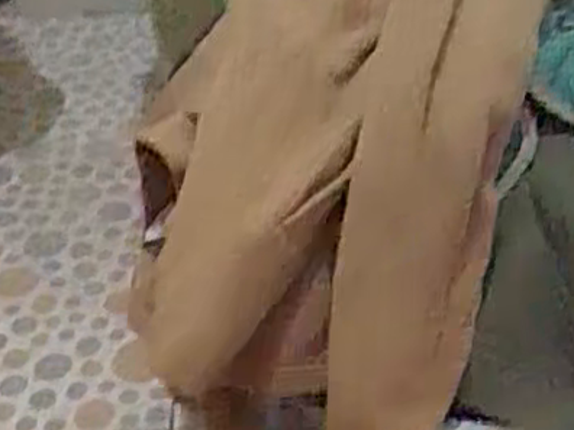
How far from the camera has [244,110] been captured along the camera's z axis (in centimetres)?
47.7

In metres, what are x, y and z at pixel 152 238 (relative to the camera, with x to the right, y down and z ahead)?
(-0.067, 0.012, 0.500)

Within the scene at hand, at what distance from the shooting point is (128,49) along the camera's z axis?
3.078 ft

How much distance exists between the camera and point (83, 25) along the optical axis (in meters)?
1.002

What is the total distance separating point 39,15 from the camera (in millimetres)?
1037

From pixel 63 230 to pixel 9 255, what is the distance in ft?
0.140

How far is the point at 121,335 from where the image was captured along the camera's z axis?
0.682 m

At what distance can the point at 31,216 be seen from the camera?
0.785 meters

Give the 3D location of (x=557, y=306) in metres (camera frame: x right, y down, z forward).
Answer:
(0.134, 0.045, 0.480)

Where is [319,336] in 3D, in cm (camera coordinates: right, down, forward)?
(1.6, 5.8, 46.8)

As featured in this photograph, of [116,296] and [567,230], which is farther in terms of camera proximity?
[116,296]

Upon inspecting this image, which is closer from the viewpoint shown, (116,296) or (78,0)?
(116,296)

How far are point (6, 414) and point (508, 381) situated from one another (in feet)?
1.098

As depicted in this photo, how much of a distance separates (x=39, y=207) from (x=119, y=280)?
122 mm

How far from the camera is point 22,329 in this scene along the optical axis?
697 millimetres

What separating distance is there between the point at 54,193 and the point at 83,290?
11.9 cm

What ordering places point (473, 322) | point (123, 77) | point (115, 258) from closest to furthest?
point (473, 322) → point (115, 258) → point (123, 77)

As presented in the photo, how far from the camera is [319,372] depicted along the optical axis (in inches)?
18.74

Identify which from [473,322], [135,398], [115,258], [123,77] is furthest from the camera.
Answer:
[123,77]

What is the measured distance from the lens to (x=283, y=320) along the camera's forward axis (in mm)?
467

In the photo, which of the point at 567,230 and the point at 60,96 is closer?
the point at 567,230

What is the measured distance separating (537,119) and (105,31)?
0.614 m
